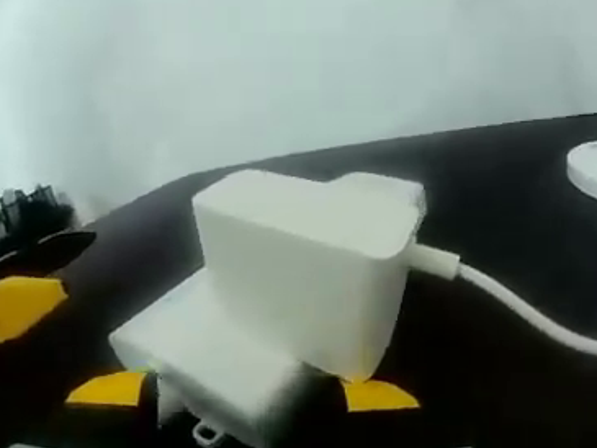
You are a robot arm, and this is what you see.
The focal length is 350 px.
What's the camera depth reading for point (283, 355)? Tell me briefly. I'd estimate 4.1 in.
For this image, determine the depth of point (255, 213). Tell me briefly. Point (255, 213) sits about 3.8 in away.
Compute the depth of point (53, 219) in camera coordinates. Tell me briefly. That's 43.1 in.
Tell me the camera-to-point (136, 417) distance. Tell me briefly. About 3.0 in.
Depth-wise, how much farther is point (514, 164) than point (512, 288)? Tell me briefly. Point (514, 164) is 6.1 in farther back.
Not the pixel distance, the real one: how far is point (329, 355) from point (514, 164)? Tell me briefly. About 12.1 in apart.
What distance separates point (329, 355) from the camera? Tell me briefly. Point (329, 355) sits about 3.9 in away.
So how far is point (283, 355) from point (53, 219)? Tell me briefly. The distance is about 53.6 in.
